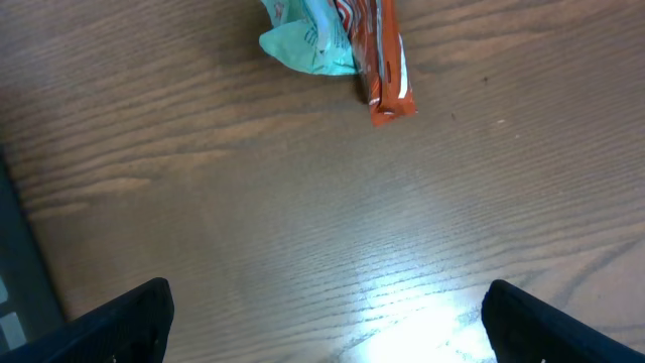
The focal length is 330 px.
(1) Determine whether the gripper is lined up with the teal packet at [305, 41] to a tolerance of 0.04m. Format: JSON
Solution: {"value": false}
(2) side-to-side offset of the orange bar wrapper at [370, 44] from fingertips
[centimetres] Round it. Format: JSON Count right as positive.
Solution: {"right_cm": 3}
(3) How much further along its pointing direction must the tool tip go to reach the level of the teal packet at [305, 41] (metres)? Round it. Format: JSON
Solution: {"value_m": 0.17}
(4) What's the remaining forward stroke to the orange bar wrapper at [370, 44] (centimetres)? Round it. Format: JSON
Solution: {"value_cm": 18}
